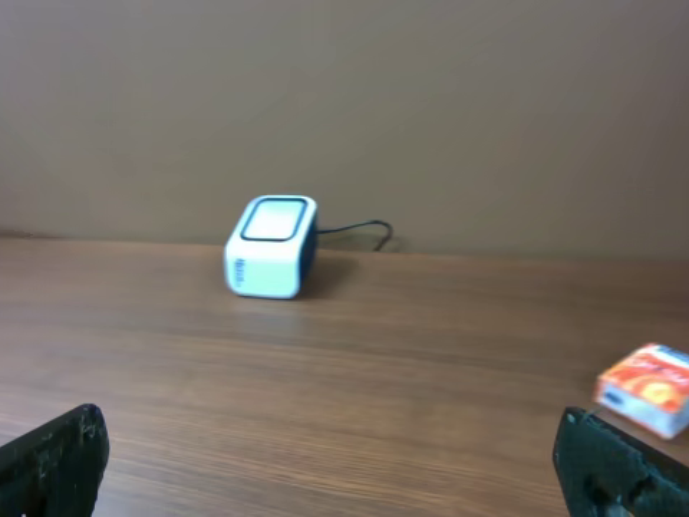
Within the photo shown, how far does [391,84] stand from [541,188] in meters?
0.22

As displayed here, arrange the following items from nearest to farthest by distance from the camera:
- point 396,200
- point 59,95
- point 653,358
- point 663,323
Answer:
point 653,358 < point 663,323 < point 396,200 < point 59,95

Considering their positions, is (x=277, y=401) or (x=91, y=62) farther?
(x=91, y=62)

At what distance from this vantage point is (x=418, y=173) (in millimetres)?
600

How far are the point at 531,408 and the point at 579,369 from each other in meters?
0.07

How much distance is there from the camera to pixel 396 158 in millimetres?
598

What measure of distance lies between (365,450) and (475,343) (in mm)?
164

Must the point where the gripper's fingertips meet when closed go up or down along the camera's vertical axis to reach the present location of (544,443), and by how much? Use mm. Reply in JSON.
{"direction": "down", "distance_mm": 95}

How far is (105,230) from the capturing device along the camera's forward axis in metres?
0.76

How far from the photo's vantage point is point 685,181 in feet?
1.75

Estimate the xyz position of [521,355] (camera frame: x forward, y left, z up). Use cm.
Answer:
(42.3, -15.9, -8.7)

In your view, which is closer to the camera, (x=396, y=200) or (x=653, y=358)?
(x=653, y=358)

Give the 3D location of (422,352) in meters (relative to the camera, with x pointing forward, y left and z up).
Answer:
(0.434, -0.072, -0.087)

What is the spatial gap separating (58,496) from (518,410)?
1.133ft

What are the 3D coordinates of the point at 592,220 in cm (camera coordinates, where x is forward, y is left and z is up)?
(57.5, -30.2, 4.7)

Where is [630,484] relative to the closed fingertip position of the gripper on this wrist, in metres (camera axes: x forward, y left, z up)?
(-0.022, -0.047, 0.000)

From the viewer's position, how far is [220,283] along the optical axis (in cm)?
58.4

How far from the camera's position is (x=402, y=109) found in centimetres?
57.3

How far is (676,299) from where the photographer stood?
493 mm

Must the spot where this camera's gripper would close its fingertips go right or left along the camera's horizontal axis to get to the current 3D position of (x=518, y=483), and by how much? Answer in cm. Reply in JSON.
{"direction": "right", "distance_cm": 11.5}

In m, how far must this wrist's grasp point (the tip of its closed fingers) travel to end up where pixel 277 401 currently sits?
0.30

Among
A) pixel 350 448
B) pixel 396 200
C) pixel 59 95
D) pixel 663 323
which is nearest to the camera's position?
pixel 350 448

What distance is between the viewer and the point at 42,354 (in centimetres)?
46.2

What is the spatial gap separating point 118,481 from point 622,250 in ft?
1.93

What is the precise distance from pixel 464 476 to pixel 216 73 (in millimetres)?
548

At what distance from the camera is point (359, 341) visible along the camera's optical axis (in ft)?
1.50
